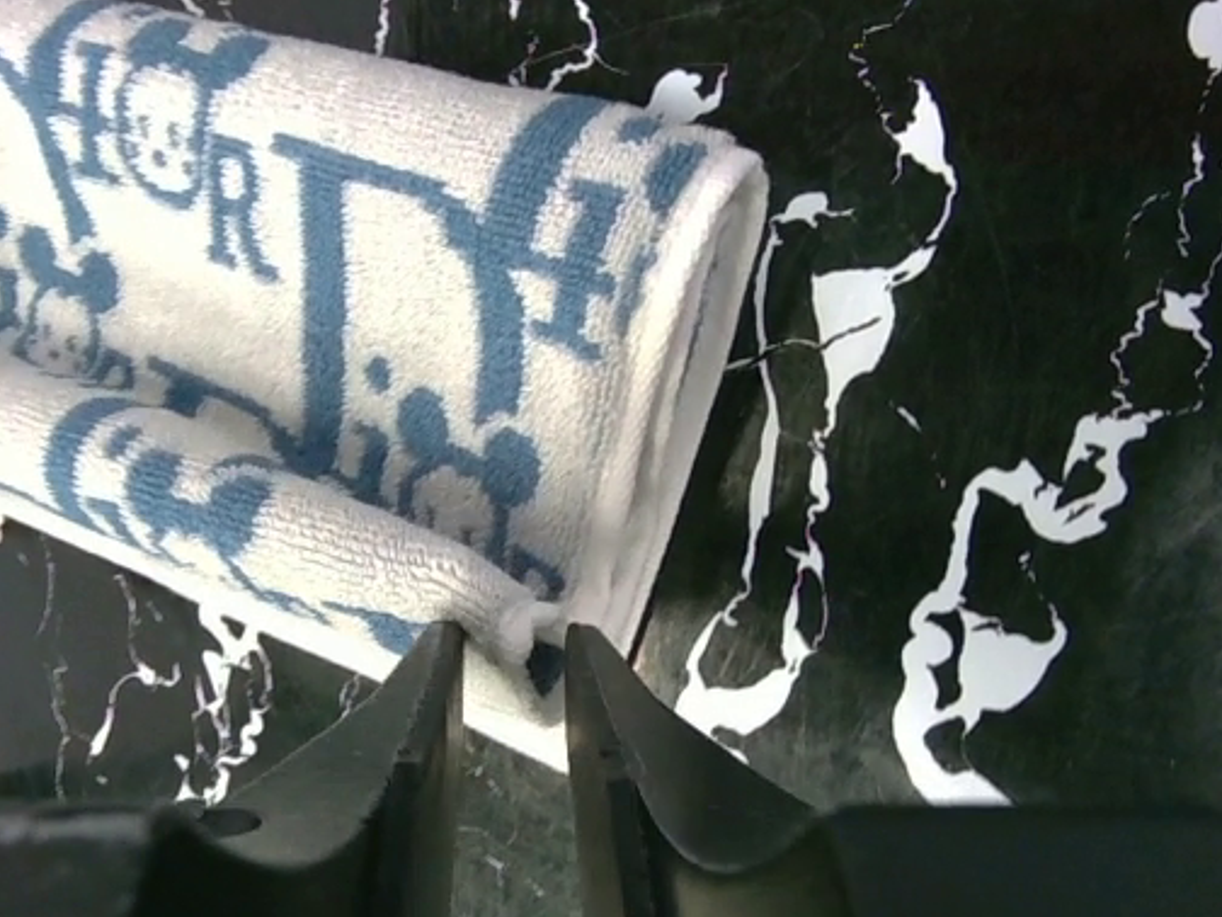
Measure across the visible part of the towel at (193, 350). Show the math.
Actual span ≈ 10.4 cm
Edges: (128, 565), (287, 40)
Span in the image = √((287 - 128)² + (565 - 40)²) = 549 px
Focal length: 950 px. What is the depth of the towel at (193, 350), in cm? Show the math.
Distance = focal length · actual span / span in the image = 950 · 10.4 / 549 = 18.0 cm
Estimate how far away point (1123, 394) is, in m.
0.141
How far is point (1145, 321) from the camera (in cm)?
13.8
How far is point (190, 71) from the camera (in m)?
0.174
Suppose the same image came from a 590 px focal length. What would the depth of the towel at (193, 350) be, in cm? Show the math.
Distance = focal length · actual span / span in the image = 590 · 10.4 / 549 = 11.2 cm
